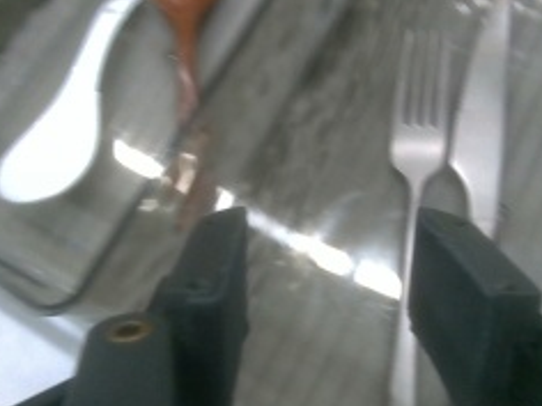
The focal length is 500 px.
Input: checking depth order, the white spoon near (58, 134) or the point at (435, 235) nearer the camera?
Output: the point at (435, 235)
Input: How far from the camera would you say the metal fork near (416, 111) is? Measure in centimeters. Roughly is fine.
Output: 23 centimetres
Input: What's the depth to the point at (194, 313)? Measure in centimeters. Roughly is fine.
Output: 7 centimetres
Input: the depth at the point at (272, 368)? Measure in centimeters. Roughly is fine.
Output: 20 centimetres
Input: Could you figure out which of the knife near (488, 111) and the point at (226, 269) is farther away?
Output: the knife near (488, 111)
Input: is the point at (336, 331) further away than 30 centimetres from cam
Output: no
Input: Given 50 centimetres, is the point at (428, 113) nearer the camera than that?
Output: yes
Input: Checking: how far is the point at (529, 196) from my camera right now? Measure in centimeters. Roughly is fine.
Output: 21 centimetres
